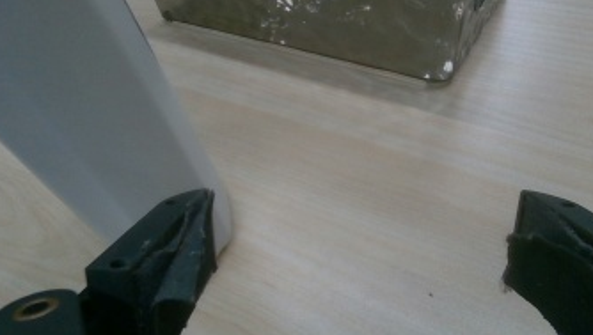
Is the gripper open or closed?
It is open.

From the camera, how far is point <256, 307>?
around 159 mm

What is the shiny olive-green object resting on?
It is resting on the pale wood-grain surface.

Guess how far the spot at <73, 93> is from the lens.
around 104 mm

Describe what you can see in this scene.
Two black gripper jaws reach in over a pale wood-grain surface. A smooth, pale grey or white object slants in from the left, and part of a shiny olive-green, box-like object shows at the top. The middle of the surface is mostly clear, apart from a tiny dark speck.

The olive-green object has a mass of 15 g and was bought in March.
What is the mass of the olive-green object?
The olive-green object has a mass of 15 g.

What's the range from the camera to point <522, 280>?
around 86 mm

